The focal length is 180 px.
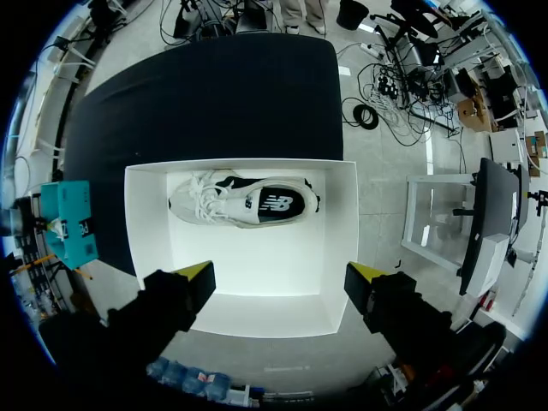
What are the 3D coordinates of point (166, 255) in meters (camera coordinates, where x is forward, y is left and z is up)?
(0.357, 0.264, -0.128)

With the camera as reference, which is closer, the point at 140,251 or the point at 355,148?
the point at 140,251

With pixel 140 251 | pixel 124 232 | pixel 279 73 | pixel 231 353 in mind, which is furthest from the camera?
pixel 231 353

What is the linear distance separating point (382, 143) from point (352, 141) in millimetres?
256

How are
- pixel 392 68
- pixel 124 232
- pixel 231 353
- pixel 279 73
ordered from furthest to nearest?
pixel 231 353, pixel 392 68, pixel 124 232, pixel 279 73

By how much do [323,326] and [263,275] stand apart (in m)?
0.177

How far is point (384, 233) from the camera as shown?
1.172 m

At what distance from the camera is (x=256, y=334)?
10.52 inches

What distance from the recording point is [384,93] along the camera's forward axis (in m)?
1.064

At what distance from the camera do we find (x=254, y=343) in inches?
49.77

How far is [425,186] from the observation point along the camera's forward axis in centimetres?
111.5

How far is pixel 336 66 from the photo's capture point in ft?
1.134

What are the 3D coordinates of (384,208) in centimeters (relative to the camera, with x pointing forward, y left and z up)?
(115.6, -77.5, -4.8)

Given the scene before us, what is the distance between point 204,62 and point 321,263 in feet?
1.919

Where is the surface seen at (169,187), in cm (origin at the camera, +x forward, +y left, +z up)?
(36.7, 25.4, 3.5)

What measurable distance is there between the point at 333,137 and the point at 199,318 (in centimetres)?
48.2

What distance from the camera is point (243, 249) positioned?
380 mm

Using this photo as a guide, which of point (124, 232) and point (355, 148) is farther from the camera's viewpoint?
point (355, 148)

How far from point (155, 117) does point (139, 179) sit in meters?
0.205

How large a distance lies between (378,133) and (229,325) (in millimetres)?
1392

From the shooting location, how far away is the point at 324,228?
0.377 metres

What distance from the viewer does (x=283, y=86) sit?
35.1 centimetres

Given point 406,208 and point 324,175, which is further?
point 406,208
